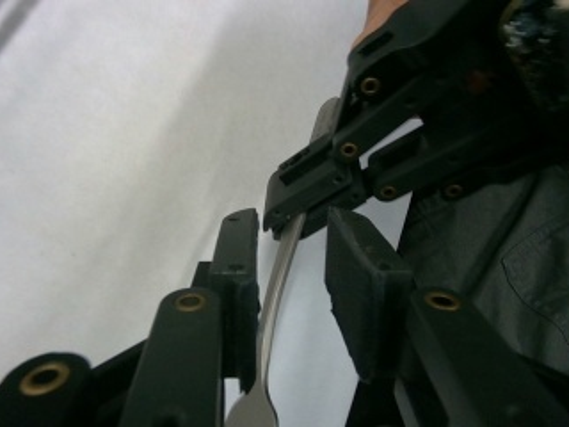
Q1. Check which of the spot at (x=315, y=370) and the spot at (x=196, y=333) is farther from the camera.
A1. spot at (x=315, y=370)

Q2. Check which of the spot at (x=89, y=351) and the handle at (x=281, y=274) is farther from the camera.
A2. spot at (x=89, y=351)

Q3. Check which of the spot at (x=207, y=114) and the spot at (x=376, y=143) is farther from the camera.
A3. spot at (x=207, y=114)

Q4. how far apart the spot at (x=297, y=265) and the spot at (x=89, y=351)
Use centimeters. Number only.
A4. 9.9

